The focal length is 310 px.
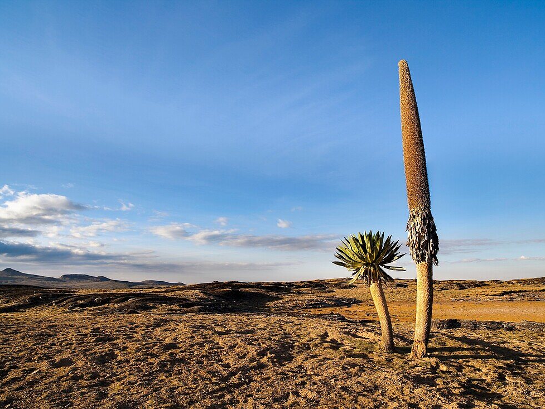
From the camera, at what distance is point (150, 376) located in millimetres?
9236

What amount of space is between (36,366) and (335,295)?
3963cm

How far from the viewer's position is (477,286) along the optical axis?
2226 inches

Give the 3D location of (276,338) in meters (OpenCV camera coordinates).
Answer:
(0.21, 5.80, 13.40)

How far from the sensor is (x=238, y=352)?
11.5 metres

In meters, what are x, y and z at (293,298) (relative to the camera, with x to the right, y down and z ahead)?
(2.74, 11.99, 39.65)

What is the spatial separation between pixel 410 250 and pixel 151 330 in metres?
12.4

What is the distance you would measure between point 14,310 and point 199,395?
22.2 meters

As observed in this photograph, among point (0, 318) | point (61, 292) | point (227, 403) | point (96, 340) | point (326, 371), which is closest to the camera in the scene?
point (227, 403)

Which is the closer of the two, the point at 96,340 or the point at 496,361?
the point at 496,361

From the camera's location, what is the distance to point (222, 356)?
1117 cm

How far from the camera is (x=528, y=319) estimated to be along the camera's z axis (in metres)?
22.6

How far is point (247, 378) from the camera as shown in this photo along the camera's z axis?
30.0ft

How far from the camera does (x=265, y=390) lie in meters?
8.26

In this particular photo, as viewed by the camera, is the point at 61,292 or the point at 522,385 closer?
the point at 522,385

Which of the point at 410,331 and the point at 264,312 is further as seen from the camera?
the point at 264,312

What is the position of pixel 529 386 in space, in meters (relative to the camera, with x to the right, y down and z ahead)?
(7.12, 5.07, 8.50)

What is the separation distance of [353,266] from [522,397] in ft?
18.0

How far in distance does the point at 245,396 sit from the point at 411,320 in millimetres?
17681

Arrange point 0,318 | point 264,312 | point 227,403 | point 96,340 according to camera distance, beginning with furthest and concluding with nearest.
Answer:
point 264,312, point 0,318, point 96,340, point 227,403

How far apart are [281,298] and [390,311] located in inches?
597

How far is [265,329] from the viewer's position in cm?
1553

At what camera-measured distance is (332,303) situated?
35062 millimetres
